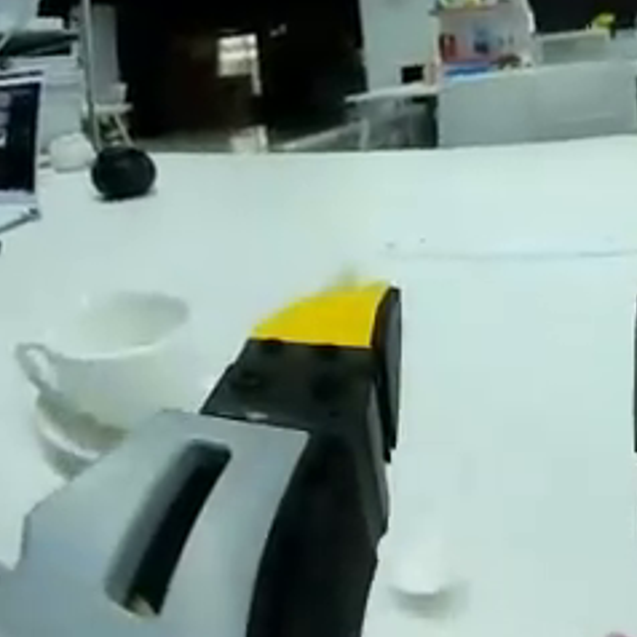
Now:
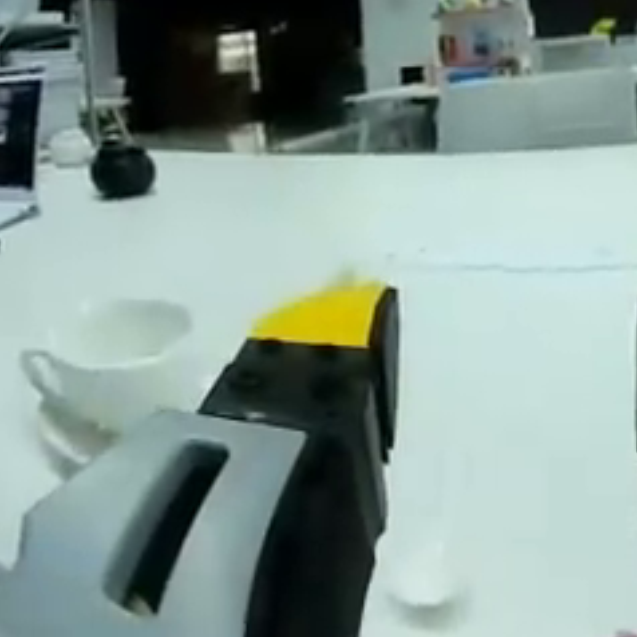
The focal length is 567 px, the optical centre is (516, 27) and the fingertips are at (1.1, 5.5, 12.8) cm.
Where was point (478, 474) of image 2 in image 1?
[476, 466]
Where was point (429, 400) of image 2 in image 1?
[430, 395]
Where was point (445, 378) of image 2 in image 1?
[445, 369]
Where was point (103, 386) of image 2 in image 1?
[96, 376]
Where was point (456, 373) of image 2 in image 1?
[456, 364]
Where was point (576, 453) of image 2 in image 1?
[576, 443]
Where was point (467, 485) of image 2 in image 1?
[465, 477]
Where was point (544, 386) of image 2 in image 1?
[545, 375]
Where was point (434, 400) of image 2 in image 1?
[435, 395]
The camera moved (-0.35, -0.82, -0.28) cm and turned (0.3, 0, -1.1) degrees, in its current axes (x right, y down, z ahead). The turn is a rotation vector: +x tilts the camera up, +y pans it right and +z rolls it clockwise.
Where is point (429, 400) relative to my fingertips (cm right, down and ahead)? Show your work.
Match in image 1: (430, 395)
Lens distortion: too large to triangulate
Depth by eye ≈ 28.8 cm
Right of the camera ≈ -5.3 cm
Down from the camera ≈ 22.7 cm
From the fingertips = (right, down, depth) - fingertips = (-5.3, 22.7, 28.8) - (1.1, 5.5, 12.8) = (-6.4, 17.2, 16.0) cm
Would closing now pinch that exact spot? no
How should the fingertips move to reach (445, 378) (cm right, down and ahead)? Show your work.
Match in image 1: (445, 369)
Lens distortion: too large to triangulate
Depth by eye ≈ 31.4 cm
Right of the camera ≈ -4.6 cm
Down from the camera ≈ 22.8 cm
From the fingertips = (right, down, depth) - fingertips = (-4.6, 22.8, 31.4) - (1.1, 5.5, 12.8) = (-5.7, 17.3, 18.6) cm
Would closing now pinch that exact spot? no
